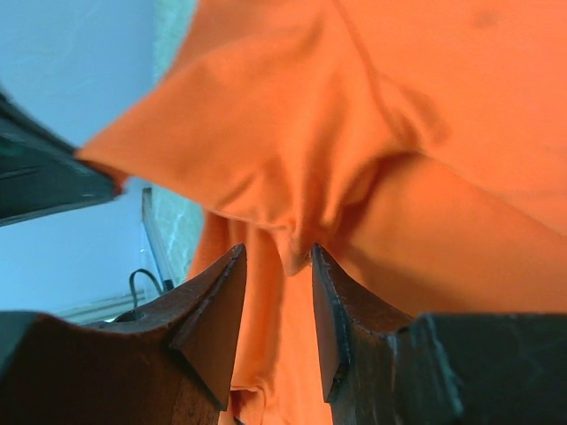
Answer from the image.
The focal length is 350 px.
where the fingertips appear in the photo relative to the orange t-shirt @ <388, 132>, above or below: below
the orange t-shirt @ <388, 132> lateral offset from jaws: 3.7 cm right
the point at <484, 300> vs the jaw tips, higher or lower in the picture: lower
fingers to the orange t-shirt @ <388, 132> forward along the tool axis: 1.1 cm
